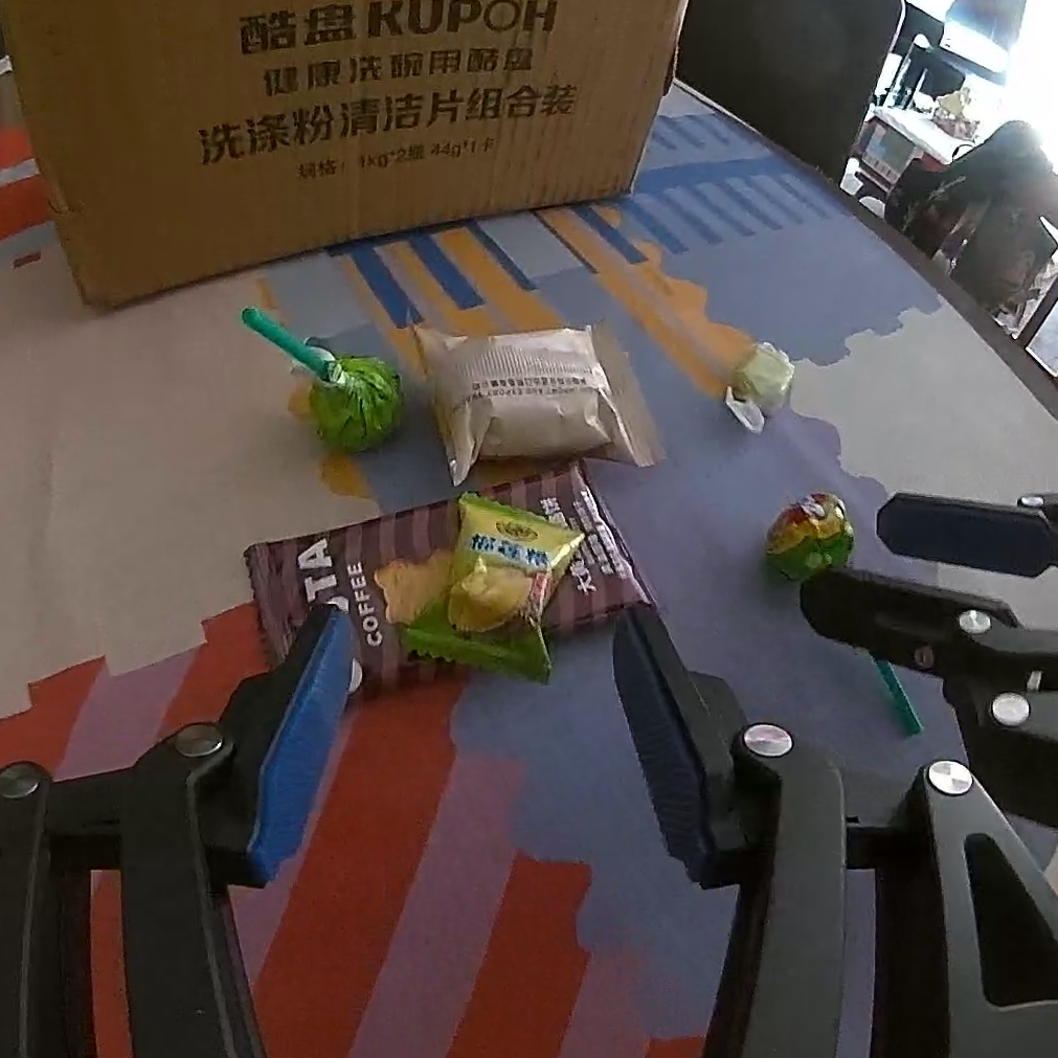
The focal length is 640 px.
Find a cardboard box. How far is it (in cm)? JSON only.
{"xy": [271, 48], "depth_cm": 15.3}
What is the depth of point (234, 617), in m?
0.147
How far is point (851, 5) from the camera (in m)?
0.499
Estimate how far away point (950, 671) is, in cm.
9.9
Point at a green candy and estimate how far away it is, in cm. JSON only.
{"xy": [359, 407], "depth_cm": 16.4}
